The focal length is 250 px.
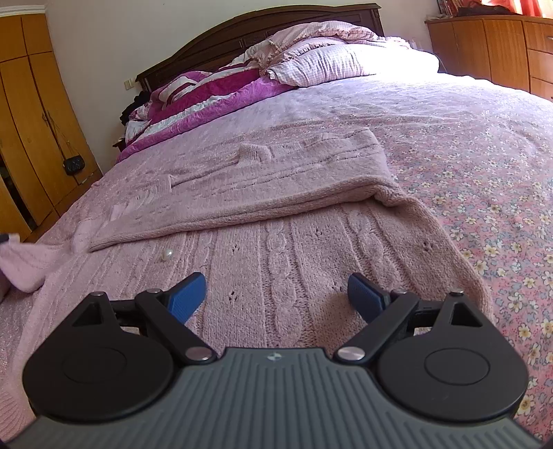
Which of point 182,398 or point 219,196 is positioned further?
point 219,196

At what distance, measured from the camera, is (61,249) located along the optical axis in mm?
379

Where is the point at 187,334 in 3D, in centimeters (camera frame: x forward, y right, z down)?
(6.3, -2.5, 3.3)

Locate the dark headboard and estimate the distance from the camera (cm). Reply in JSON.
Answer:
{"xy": [242, 35], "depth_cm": 164.3}

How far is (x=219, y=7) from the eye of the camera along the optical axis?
5.028 feet

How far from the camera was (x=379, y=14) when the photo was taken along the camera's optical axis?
152.3 cm

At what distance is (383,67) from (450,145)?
107.0 cm

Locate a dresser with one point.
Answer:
[501,45]

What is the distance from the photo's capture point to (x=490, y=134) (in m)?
0.261

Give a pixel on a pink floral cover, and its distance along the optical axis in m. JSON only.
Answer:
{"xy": [484, 165], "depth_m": 0.208}

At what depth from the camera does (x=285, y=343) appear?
13.6 cm

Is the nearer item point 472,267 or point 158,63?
point 472,267

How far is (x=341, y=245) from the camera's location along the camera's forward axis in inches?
7.40

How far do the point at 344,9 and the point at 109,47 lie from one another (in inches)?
81.99

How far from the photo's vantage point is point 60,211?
1.669 m

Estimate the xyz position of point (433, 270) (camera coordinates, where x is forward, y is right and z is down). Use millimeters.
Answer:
(139, 98, 34)

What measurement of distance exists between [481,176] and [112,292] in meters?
0.389

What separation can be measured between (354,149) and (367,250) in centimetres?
15.4

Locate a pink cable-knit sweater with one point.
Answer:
[294,248]

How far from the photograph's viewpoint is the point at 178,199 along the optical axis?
0.332m

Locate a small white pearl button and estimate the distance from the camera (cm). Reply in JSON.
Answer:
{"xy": [168, 254], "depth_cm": 24.2}

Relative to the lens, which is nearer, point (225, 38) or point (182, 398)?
point (182, 398)
